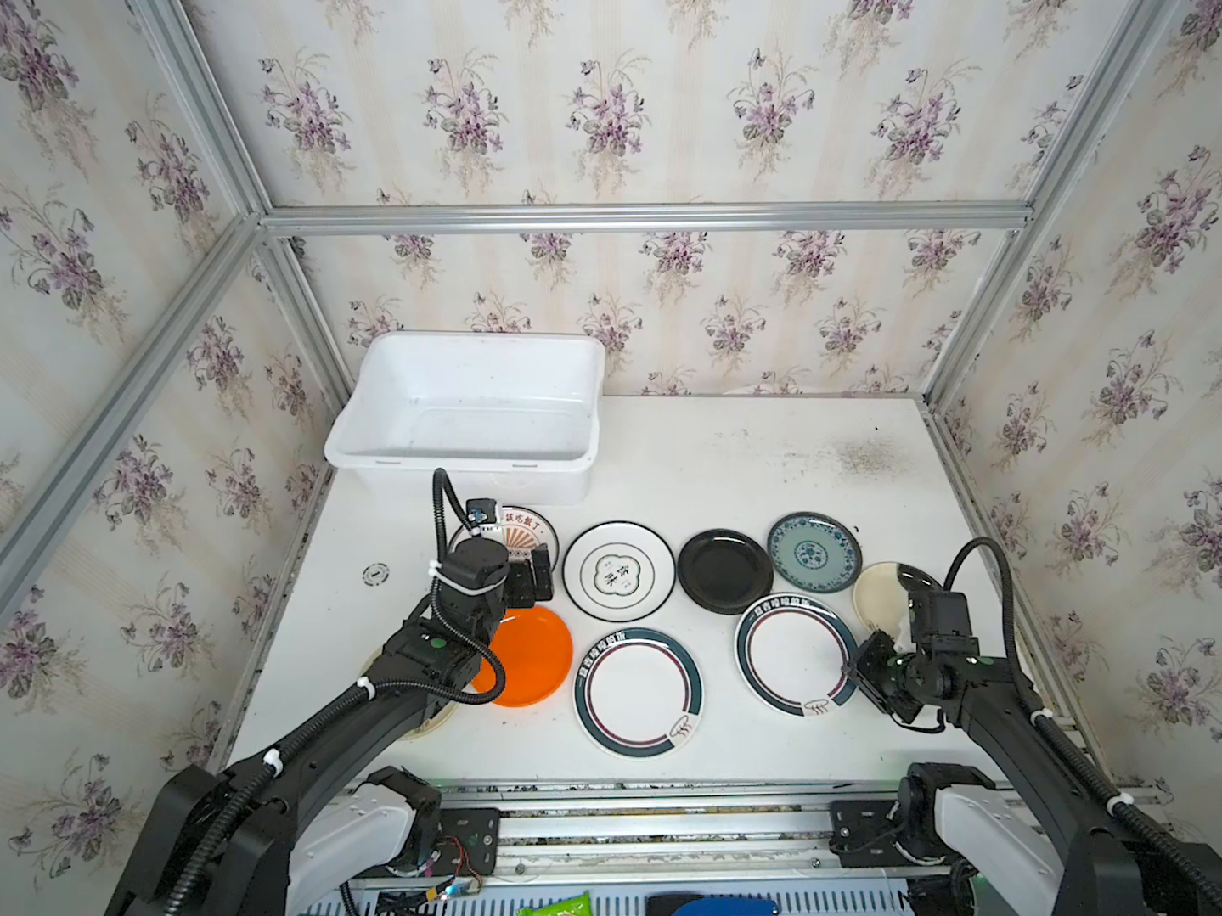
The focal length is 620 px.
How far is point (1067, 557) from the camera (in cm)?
95.0
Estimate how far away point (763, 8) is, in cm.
82.3
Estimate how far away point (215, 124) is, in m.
0.838
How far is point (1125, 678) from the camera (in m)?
0.827
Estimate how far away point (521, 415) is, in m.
1.204
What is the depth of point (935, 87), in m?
0.881
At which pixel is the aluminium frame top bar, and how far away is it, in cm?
(982, 212), 101.7 cm
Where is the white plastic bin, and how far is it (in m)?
(509, 419), 1.198 m
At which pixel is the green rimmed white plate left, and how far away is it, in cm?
(639, 694), 85.5 cm
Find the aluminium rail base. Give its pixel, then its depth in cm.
(625, 846), 75.2 cm
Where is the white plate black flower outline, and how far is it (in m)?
(616, 570), 0.982 m
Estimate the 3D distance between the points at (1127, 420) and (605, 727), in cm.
82.0
